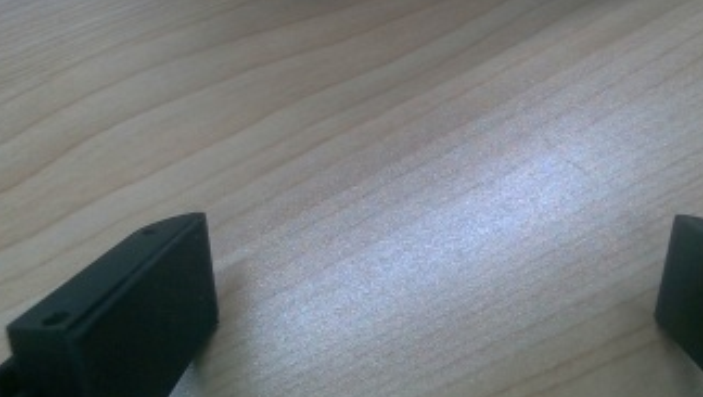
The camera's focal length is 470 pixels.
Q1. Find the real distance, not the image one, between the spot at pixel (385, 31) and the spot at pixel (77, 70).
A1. 10.8 centimeters

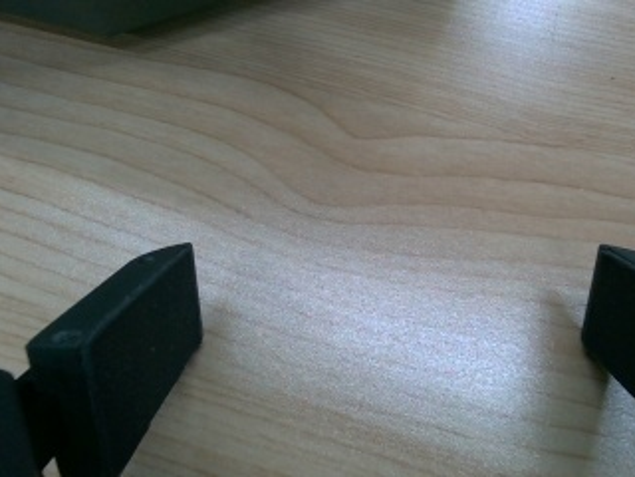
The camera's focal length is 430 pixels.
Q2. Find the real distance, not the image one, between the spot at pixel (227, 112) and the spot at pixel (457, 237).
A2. 9.1 centimeters

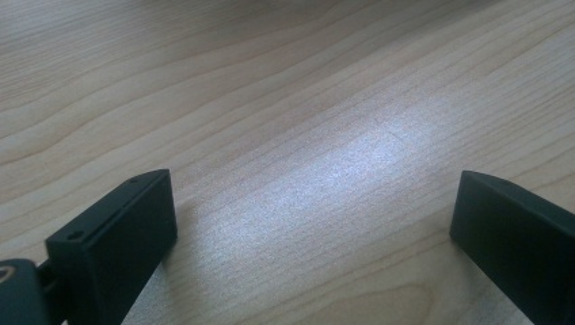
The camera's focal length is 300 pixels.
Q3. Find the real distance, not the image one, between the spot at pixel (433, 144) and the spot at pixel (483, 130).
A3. 2.8 centimeters

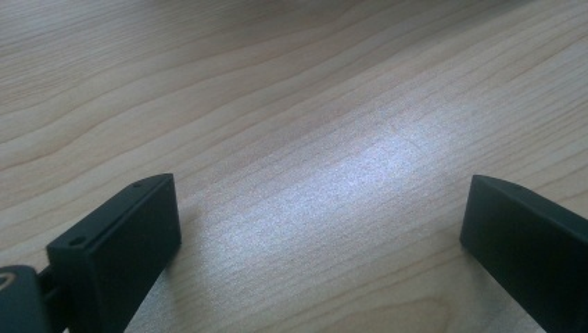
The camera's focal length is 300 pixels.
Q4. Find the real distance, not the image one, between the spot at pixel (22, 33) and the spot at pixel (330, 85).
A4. 18.8 centimeters

